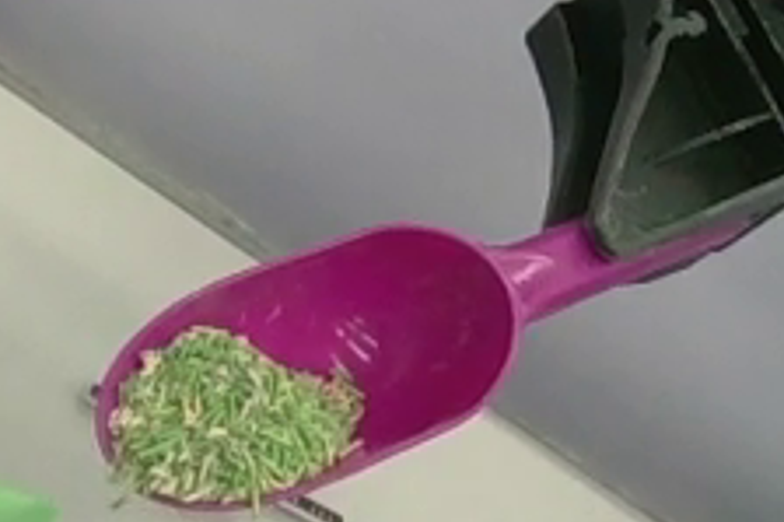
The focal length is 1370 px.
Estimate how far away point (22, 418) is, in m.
0.666
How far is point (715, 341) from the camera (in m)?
0.842
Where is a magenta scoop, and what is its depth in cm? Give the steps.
Pixel: (421, 310)
Edges: (376, 229), (454, 424)
Size in pixels = √((454 − 376)² + (424 − 229)²) = 210 px
Physical size ≈ 5.7 cm
Depth = focal length × physical size ÷ size in pixels = 1370 × 5.7 ÷ 210 = 37.2 cm
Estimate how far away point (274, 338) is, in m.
0.359
